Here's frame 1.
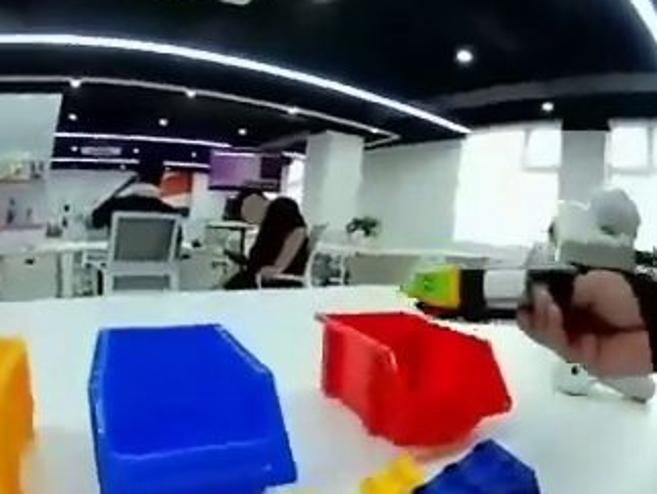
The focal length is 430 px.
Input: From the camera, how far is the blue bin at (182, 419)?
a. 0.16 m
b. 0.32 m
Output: b
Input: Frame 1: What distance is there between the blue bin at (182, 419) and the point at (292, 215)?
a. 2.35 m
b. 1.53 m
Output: a
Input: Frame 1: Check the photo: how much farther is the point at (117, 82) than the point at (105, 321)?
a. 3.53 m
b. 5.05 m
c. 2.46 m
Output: a
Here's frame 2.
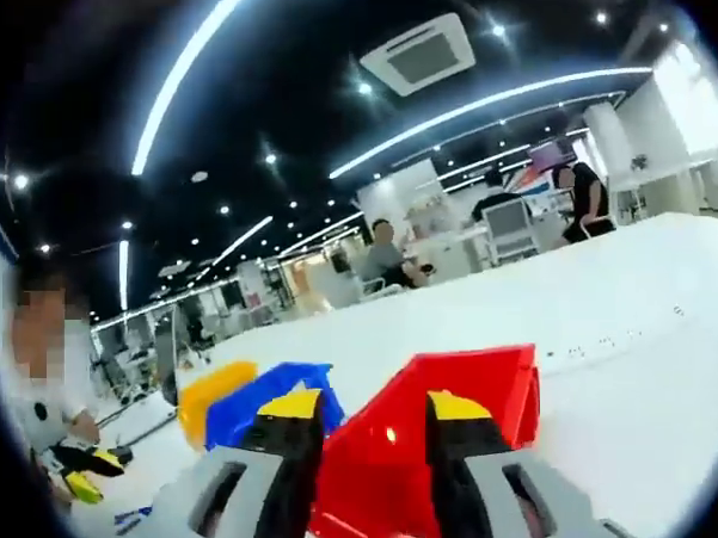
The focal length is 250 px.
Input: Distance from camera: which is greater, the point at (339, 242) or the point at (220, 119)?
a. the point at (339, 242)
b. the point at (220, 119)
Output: a
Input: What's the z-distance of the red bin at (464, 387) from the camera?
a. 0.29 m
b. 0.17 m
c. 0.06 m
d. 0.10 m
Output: b
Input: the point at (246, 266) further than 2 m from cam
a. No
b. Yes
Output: b
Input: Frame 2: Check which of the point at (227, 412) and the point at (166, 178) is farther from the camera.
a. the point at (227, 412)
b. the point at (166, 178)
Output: b
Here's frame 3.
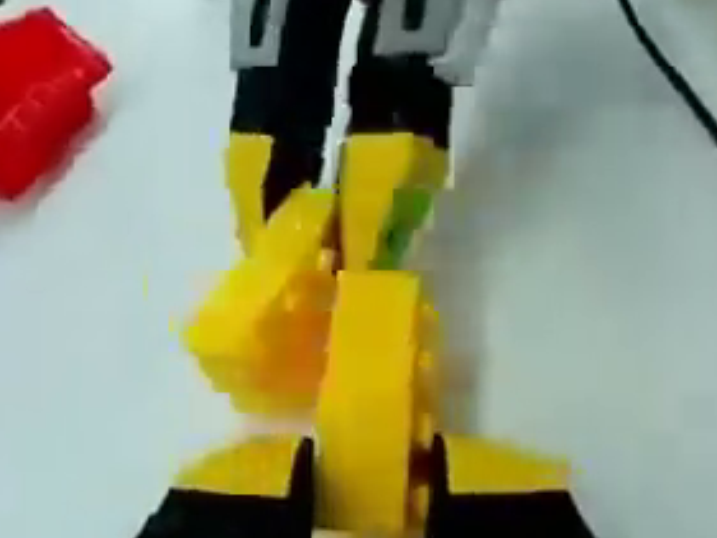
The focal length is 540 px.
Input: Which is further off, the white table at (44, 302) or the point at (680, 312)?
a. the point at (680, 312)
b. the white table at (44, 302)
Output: b
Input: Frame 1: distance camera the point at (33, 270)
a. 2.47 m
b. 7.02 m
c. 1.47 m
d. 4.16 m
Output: a
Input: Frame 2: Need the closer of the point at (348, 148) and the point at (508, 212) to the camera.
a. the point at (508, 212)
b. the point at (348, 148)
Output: a
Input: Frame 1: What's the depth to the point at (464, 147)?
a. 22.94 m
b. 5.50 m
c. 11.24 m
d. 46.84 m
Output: b
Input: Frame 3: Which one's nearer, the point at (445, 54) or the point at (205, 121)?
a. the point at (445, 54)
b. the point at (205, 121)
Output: a
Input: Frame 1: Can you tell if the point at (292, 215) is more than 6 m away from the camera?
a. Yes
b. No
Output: b
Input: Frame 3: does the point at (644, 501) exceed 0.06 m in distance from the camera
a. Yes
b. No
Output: a
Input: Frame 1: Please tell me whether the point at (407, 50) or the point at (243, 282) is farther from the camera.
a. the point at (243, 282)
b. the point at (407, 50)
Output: b
